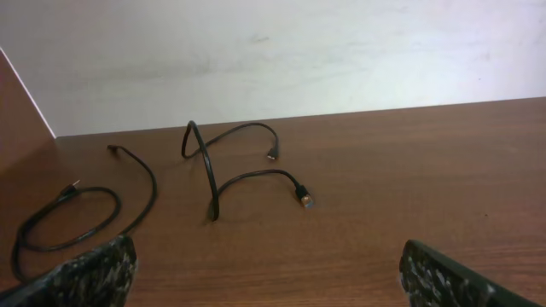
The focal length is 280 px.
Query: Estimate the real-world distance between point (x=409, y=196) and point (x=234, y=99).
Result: 40.0 cm.
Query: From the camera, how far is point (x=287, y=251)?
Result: 30.4 cm.
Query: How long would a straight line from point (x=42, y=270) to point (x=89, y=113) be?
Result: 41.9 cm.
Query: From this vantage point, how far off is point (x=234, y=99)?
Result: 60.6 cm.
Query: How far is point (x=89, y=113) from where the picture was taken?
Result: 62.9 cm.
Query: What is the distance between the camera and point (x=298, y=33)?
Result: 53.8 cm.
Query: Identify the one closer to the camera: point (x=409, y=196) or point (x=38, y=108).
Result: Point (x=409, y=196).
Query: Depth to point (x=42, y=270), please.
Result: 31.3 cm.
